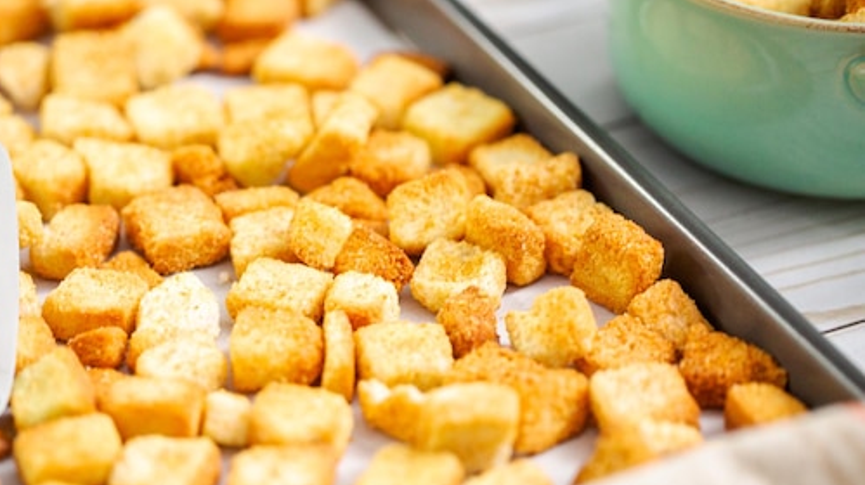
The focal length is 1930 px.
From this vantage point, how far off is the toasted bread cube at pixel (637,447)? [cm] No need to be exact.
roughly 33 centimeters

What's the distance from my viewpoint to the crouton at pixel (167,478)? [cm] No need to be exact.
roughly 33 centimeters

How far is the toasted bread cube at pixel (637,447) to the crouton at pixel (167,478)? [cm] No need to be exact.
roughly 8 centimeters

